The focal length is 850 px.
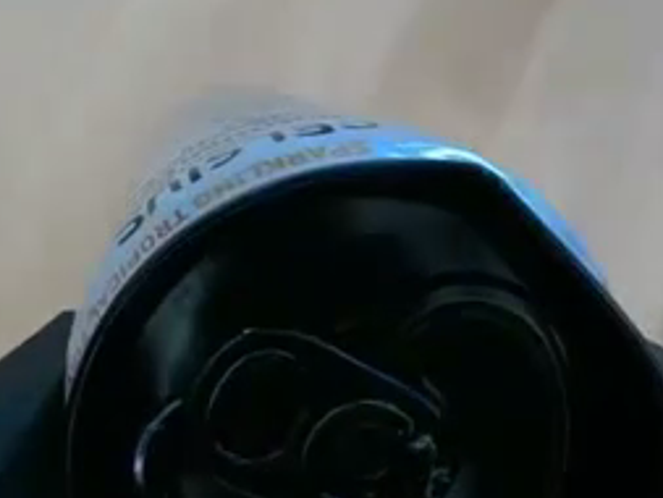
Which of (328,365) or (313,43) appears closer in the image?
(328,365)

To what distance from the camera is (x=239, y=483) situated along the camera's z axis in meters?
0.08

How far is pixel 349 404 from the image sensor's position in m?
0.08

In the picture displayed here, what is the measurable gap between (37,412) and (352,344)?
29 mm

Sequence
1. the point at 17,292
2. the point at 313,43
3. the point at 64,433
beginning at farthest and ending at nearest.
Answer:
the point at 313,43, the point at 17,292, the point at 64,433

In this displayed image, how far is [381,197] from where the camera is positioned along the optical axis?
0.08m

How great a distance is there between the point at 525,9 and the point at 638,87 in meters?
0.06

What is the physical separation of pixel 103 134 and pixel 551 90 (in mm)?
169

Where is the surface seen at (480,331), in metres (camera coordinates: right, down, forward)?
(0.013, 0.008, 0.082)

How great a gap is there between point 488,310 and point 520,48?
264 millimetres

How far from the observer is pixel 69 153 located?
27.4 cm

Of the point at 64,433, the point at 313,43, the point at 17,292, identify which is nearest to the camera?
the point at 64,433

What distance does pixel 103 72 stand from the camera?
27.8 cm

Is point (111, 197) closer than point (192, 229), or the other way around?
point (192, 229)

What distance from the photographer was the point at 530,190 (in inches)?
12.80

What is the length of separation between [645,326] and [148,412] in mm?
297

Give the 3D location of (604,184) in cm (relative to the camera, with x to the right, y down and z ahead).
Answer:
(10.2, -2.5, 33.7)

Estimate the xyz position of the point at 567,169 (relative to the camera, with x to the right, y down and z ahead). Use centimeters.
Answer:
(8.7, -3.1, 33.2)

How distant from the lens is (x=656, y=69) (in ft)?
1.13

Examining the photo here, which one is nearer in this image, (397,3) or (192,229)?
(192,229)

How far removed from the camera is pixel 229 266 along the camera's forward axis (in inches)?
3.06

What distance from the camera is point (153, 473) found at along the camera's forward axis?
0.258 feet

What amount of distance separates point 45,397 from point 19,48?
0.737 ft
